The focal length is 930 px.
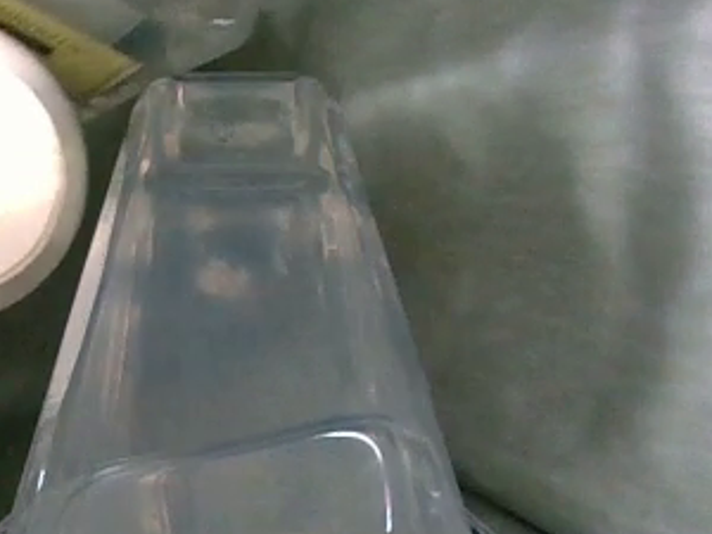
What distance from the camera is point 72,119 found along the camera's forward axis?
18.6 centimetres

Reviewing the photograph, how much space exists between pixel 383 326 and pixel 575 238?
56 millimetres

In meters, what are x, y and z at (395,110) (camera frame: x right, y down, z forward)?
(0.008, -0.034, 0.208)

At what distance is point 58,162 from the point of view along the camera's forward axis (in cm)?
18.0

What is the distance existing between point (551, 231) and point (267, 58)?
0.352 feet

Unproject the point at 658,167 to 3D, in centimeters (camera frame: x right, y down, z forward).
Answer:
(4.6, -1.5, 14.9)

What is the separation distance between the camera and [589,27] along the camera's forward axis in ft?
0.535

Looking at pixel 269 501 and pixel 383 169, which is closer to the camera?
pixel 269 501

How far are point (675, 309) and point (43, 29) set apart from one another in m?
0.126

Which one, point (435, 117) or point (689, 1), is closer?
point (689, 1)

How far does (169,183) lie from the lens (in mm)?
147

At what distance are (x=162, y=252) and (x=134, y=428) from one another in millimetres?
37

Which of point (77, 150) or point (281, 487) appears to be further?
point (77, 150)

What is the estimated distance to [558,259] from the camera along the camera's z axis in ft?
0.553

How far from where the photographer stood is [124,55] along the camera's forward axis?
0.187 metres

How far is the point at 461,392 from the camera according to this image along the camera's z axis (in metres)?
0.202

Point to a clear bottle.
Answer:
(243,409)

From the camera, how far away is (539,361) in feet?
0.579
